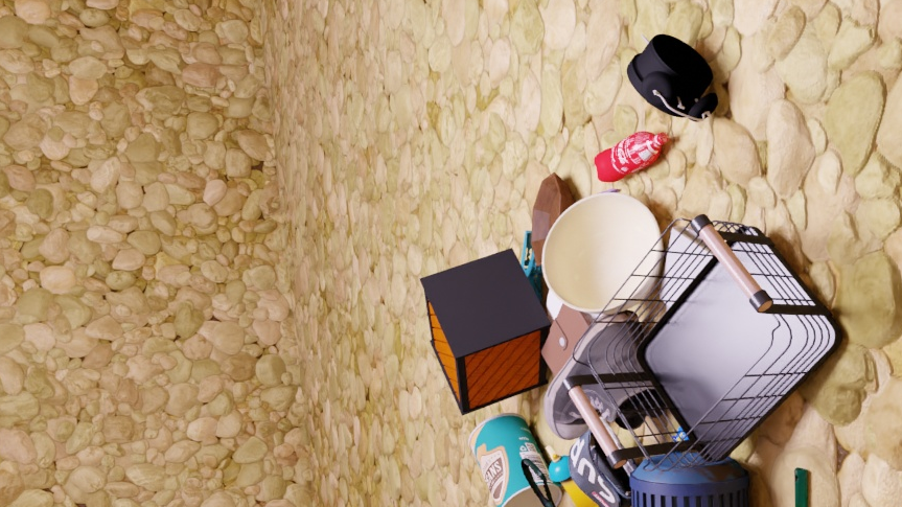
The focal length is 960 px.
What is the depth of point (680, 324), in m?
0.874
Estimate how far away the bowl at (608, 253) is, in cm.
116.0
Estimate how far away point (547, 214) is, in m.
1.335
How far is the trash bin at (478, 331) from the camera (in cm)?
139.6
